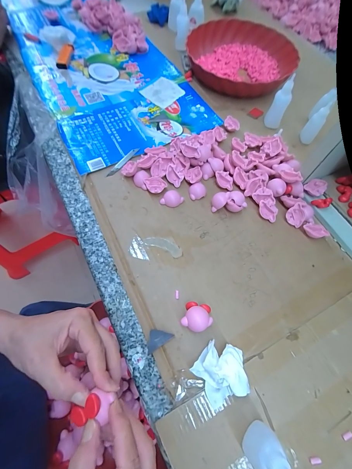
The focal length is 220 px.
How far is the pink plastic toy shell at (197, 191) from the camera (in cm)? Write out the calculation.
Endpoints: (197, 182), (197, 200)
Real size ≈ 2.9 cm
Size in pixels = 200 - 182 = 18 px
Distance = focal length * real size / size in pixels = 220 * 2.9 / 18 = 35.4 cm
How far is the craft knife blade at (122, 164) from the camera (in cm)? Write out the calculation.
Endpoints: (106, 177), (138, 148)
Real size ≈ 7.5 cm
Size in pixels = sqrt((138 - 106)^2 + (177 - 148)^2) = 43 px
Distance = focal length * real size / size in pixels = 220 * 7.5 / 43 = 38.4 cm
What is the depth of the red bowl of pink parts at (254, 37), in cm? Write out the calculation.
Endpoints: (188, 57), (299, 57)
Real size ≈ 25.1 cm
Size in pixels = 299 - 188 = 111 px
Distance = focal length * real size / size in pixels = 220 * 25.1 / 111 = 49.7 cm
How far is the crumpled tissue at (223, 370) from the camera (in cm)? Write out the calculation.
Endpoints: (210, 340), (243, 396)
Real size ≈ 7.4 cm
Size in pixels = sqrt((243 - 210)^2 + (396 - 340)^2) = 65 px
Distance = focal length * real size / size in pixels = 220 * 7.4 / 65 = 25.0 cm
